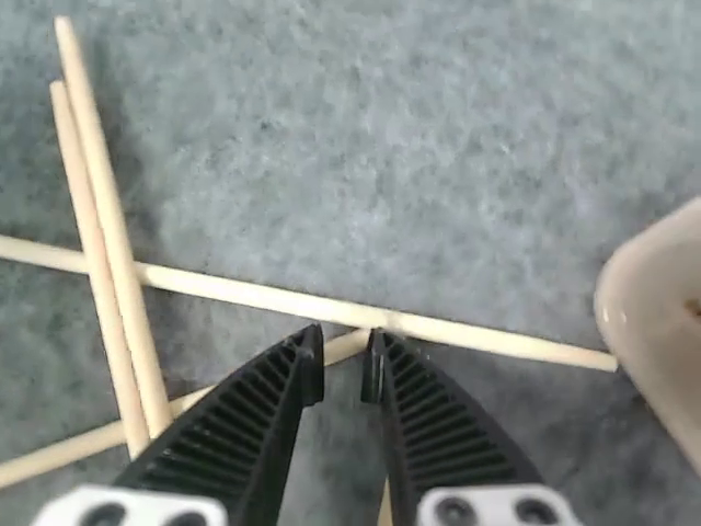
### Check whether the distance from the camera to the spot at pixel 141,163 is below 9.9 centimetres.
No

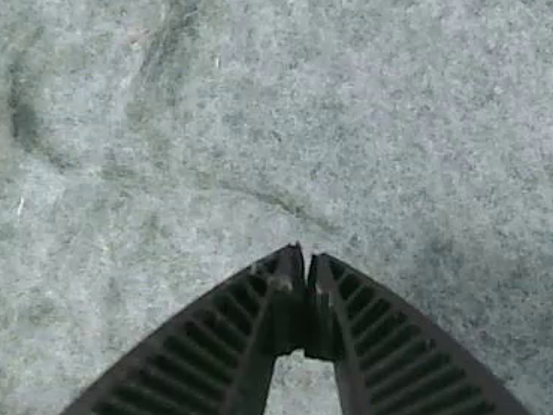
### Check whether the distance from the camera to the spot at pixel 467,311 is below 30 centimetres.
Yes

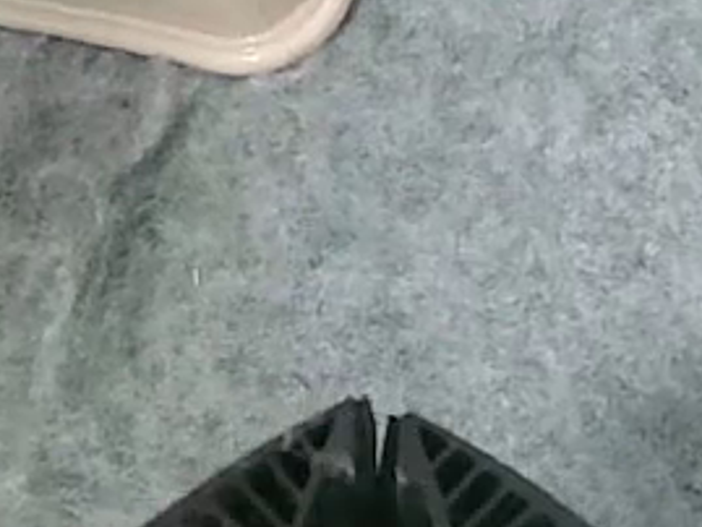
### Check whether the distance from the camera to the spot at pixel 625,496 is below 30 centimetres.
Yes

